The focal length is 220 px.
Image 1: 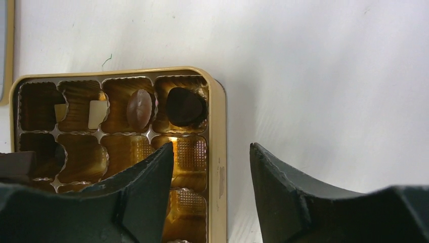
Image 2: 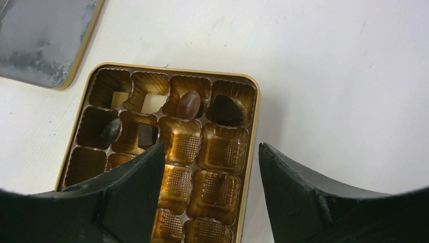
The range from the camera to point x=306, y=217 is 7.3 centimeters.
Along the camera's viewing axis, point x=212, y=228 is 19.5 centimeters out.
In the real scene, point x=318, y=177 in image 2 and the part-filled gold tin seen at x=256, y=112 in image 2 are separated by 10.9 centimeters, point to point.
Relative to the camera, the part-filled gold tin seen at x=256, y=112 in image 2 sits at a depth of 19.2 centimeters.
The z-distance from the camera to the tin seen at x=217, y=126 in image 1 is 16.5 centimeters.
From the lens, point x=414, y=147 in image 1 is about 16.9 centimeters away.
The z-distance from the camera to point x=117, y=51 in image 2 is 29.9 centimeters.
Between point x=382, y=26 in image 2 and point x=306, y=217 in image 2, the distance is 27.1 centimeters.
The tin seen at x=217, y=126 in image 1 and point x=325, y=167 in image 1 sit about 10.0 centimeters from each other.
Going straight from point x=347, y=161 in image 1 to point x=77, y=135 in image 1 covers 22.8 centimeters.
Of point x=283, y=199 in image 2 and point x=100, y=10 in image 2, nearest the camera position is point x=283, y=199 in image 2.
